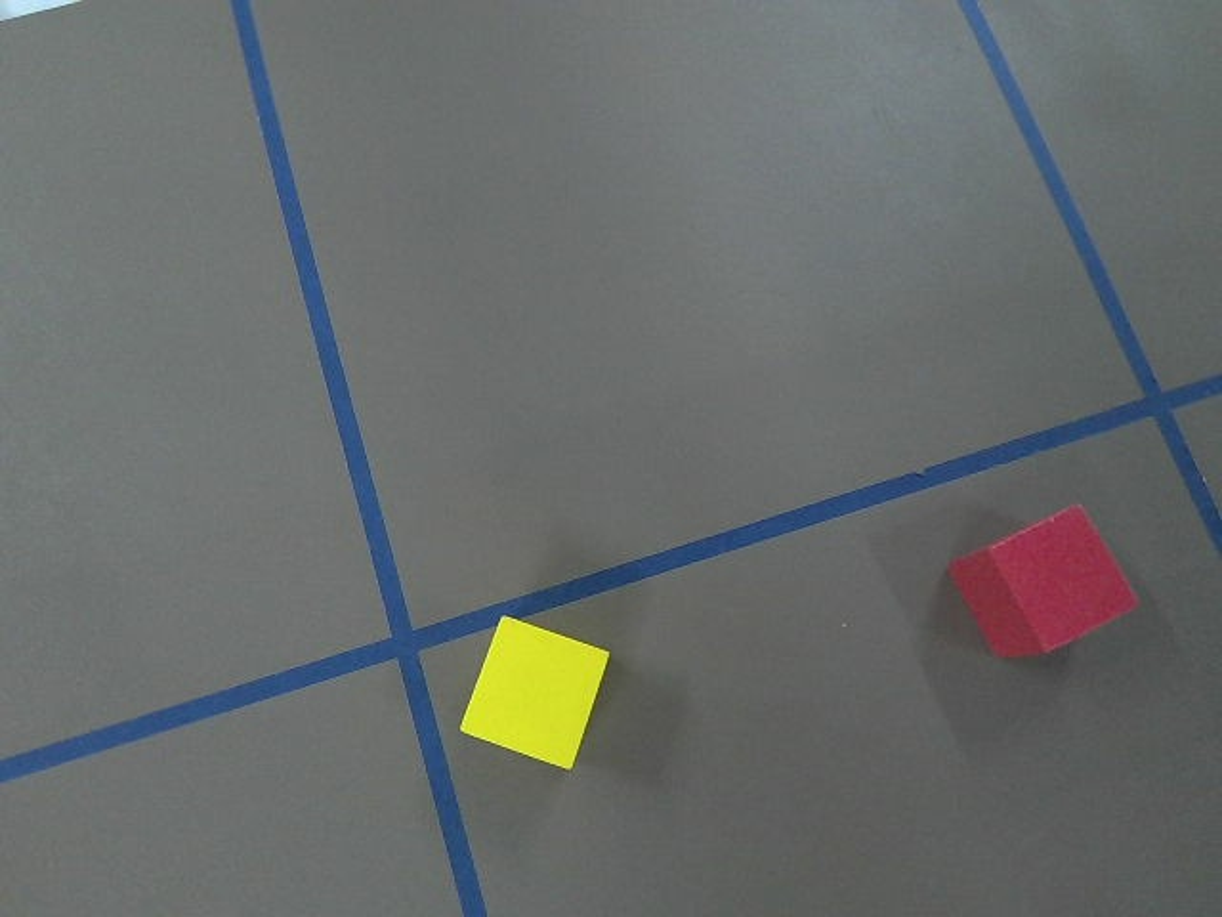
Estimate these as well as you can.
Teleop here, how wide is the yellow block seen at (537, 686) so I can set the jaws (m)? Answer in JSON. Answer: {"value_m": 0.050}
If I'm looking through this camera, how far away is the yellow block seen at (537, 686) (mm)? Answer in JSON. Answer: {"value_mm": 381}
